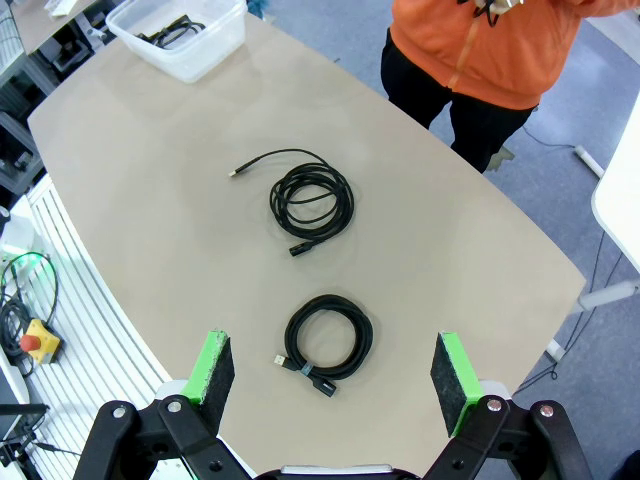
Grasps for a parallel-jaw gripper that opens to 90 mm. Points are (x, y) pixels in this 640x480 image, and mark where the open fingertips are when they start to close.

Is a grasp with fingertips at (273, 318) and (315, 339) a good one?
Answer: Yes

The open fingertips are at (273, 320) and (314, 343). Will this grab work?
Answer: Yes

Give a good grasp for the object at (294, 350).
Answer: [[341, 349], [371, 365]]

